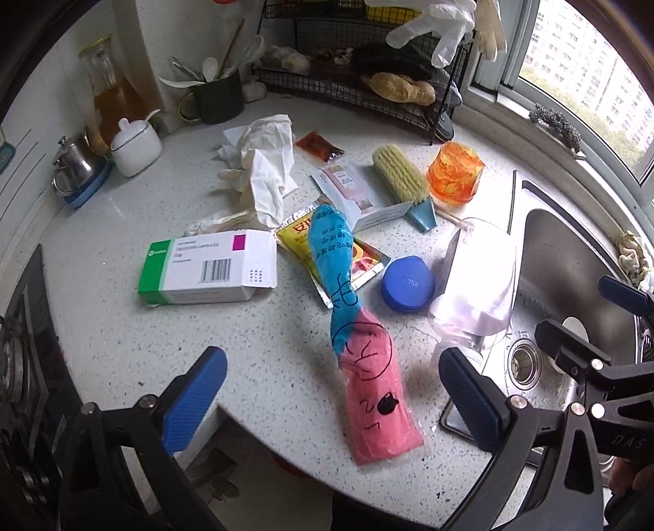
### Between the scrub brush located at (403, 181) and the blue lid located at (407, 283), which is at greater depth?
The scrub brush.

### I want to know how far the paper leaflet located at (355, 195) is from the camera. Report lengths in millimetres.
~262mm.

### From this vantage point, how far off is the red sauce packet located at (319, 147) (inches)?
~11.8in.

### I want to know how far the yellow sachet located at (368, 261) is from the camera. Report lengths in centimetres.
~21.8cm.

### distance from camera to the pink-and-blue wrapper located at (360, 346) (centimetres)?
~15.6cm.

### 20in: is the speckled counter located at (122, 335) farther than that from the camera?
No.

